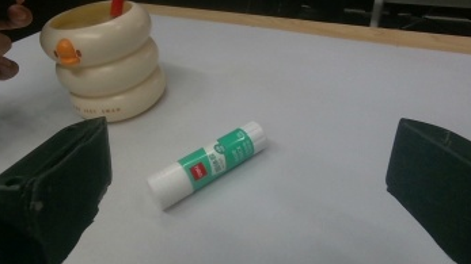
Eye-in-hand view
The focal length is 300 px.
[INFO] the glue stick at (213,160) span across (cm): 2.5
[INFO] real length of the glue stick at (213,160) (cm): 9.4
